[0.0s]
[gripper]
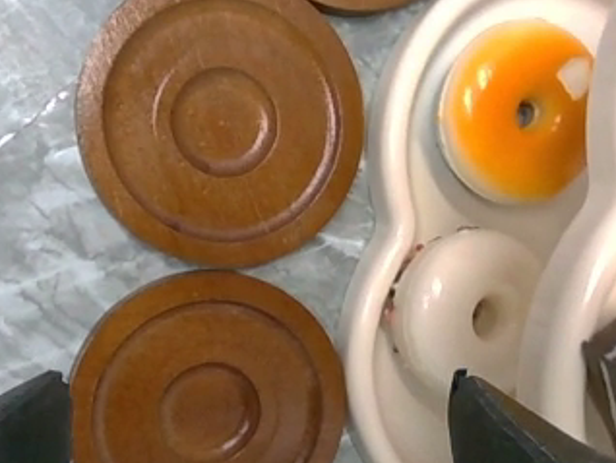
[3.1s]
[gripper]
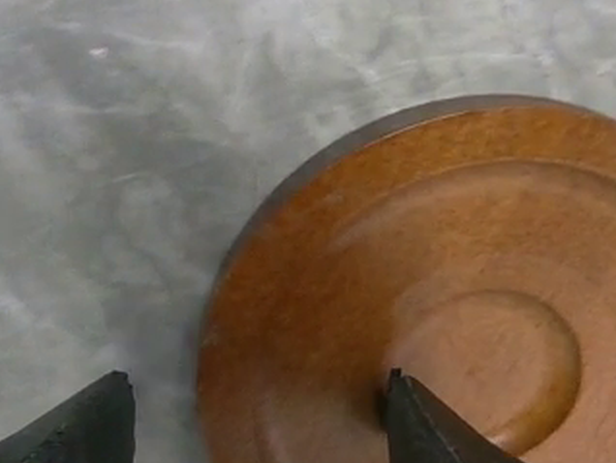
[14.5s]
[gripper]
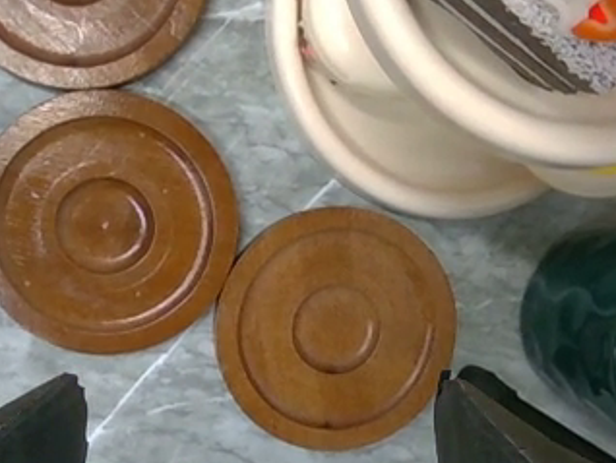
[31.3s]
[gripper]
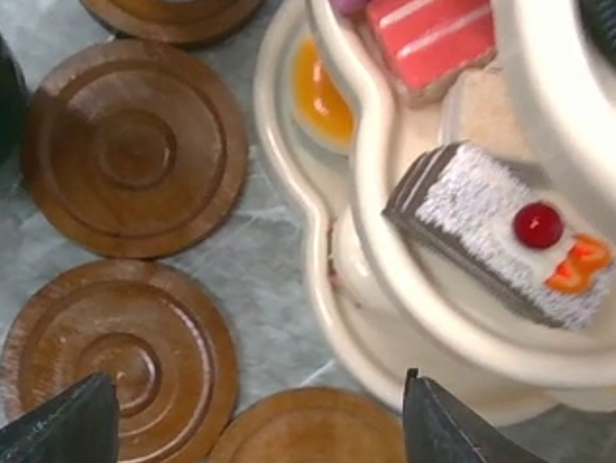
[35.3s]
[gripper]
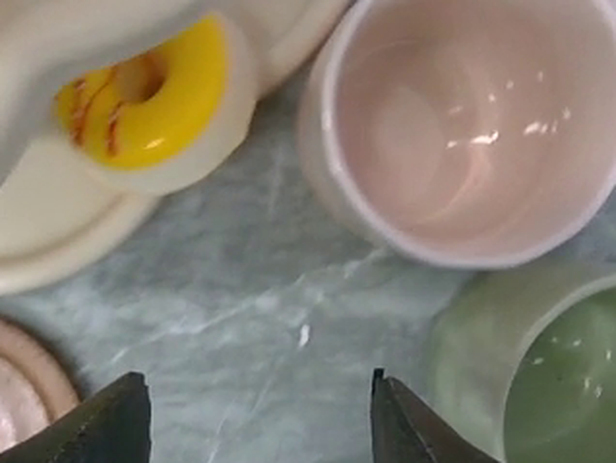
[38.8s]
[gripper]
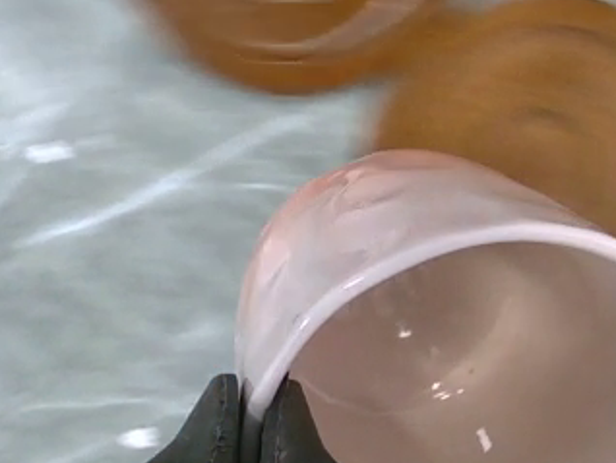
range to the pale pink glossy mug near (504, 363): 19.0 centimetres
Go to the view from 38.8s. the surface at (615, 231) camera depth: 25.1 centimetres
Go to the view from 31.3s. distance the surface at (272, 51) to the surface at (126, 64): 7.2 centimetres
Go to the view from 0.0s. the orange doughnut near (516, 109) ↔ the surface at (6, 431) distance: 23.8 centimetres
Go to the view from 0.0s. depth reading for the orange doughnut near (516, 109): 29.9 centimetres
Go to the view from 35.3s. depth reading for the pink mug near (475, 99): 29.8 centimetres
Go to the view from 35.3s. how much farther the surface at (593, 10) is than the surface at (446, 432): 10.6 centimetres
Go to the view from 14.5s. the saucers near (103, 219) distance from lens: 31.9 centimetres
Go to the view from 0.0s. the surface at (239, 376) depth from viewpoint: 29.3 centimetres
